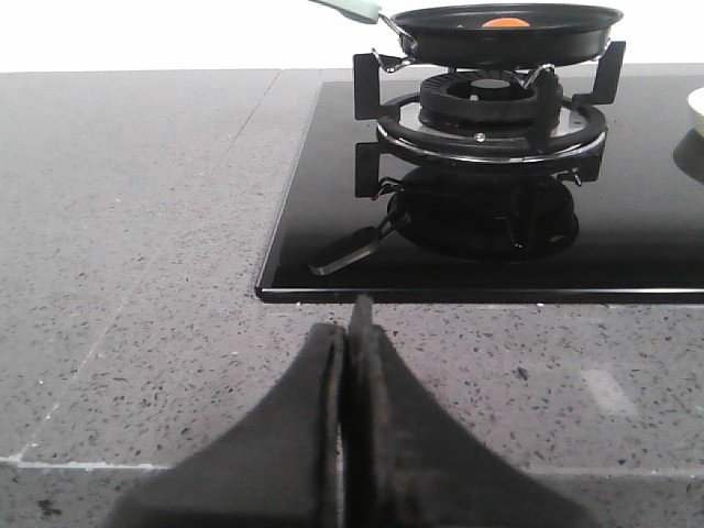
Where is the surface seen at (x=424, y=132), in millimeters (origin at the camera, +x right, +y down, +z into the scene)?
(53, -80, 402)

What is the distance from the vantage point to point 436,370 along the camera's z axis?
0.662 ft

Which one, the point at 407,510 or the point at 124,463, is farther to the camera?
the point at 124,463

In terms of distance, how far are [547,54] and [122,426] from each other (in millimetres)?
306

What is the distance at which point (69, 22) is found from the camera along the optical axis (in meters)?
0.67

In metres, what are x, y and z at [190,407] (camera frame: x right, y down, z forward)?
(-0.057, 0.059, 0.189)

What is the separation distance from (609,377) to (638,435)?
26 millimetres

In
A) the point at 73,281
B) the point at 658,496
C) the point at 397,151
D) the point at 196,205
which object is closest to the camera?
the point at 658,496

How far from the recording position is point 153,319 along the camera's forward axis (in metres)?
0.23

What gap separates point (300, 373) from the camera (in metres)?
0.10

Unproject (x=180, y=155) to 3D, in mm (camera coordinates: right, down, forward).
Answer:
(-133, -65, 419)

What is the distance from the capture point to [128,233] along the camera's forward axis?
306 millimetres

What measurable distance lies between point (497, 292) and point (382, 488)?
186 mm

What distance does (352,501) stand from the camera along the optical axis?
89 millimetres

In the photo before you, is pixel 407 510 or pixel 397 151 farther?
pixel 397 151

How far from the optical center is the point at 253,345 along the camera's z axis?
217 millimetres

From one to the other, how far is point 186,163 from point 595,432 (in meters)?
0.33

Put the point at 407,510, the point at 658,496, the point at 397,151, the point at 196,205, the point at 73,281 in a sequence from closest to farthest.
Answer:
the point at 407,510
the point at 658,496
the point at 73,281
the point at 196,205
the point at 397,151

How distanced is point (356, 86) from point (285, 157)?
77 mm

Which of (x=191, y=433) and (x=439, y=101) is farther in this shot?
(x=439, y=101)

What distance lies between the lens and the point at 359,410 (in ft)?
0.32

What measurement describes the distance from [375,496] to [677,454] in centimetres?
14.1

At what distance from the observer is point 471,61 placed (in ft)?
1.12
